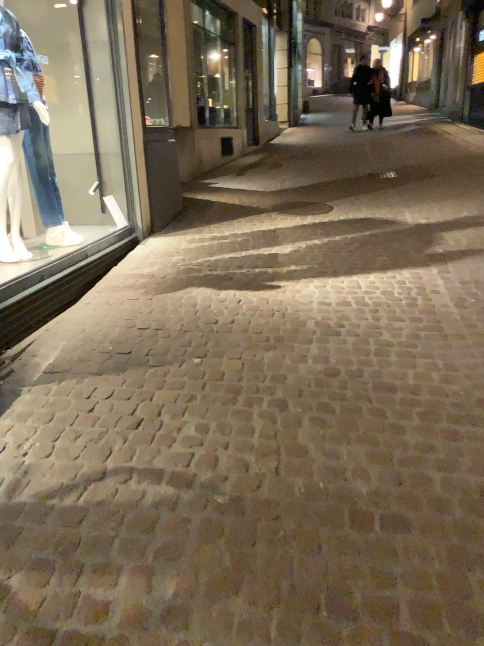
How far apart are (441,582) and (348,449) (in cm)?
64

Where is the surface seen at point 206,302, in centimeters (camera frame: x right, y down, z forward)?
(-23, -9, 350)

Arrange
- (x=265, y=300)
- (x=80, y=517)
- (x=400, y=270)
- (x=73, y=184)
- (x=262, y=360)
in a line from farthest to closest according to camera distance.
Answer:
(x=73, y=184) > (x=400, y=270) > (x=265, y=300) > (x=262, y=360) > (x=80, y=517)

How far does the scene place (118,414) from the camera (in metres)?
2.35

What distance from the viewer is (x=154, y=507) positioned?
1810 millimetres

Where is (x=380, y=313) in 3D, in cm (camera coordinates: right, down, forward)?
(86, -2, 327)

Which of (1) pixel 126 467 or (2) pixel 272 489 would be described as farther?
(1) pixel 126 467

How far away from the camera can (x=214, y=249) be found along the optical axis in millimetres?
4598

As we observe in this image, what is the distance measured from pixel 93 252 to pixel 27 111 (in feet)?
3.71

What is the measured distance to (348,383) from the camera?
2523 mm

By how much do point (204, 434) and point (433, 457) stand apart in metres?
0.90

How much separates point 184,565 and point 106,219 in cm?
382

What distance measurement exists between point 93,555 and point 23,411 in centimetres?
97

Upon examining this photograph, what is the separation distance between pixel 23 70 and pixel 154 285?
1596mm

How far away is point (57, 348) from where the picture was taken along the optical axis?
2.97 metres

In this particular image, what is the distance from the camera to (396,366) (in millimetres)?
2656

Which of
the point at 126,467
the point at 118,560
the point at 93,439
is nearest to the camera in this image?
the point at 118,560

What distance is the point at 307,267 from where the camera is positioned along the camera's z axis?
4121 mm

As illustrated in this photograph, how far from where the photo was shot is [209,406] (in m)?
2.38

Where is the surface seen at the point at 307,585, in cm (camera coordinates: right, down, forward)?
(19, 76, 150)

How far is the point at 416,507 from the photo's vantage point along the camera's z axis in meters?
1.77

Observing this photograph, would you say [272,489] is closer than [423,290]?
Yes

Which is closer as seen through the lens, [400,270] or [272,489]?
[272,489]
